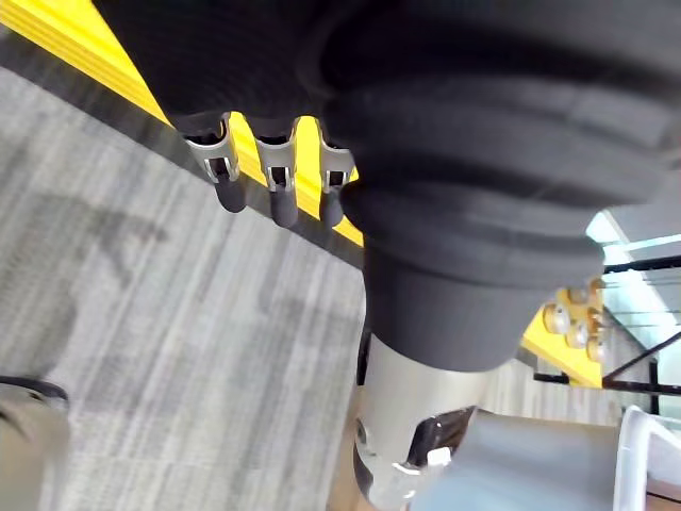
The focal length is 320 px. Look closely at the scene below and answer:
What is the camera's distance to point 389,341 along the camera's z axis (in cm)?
8.2

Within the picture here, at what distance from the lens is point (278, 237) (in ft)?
2.379

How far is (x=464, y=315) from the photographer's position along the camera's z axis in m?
0.068

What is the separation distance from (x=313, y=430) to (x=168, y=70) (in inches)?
30.39

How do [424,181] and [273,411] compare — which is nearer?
[424,181]

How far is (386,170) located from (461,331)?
0.038 m

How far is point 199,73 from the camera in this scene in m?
0.070

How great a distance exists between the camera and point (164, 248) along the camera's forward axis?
1.962 feet

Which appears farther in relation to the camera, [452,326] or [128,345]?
[128,345]

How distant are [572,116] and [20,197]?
69.3cm

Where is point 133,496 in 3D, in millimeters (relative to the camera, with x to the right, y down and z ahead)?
(-357, 382, 534)

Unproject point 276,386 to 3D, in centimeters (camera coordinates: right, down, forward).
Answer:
(-15.4, 25.6, 68.5)

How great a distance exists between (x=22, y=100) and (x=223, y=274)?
1.325ft

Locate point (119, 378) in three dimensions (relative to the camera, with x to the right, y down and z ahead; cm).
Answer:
(-38.5, 18.8, 54.3)

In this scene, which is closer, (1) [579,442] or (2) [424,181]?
(2) [424,181]

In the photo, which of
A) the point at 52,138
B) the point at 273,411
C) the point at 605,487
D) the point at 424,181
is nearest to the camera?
the point at 424,181

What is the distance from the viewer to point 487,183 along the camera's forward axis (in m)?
0.053

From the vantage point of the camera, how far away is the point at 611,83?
0.046 metres

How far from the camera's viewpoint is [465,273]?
6.2 cm

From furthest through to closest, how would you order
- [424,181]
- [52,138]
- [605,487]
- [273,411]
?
[273,411] → [52,138] → [605,487] → [424,181]

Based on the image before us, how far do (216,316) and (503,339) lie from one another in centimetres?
63.7

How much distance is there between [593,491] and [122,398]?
69.5cm

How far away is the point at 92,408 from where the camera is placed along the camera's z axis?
0.518 metres
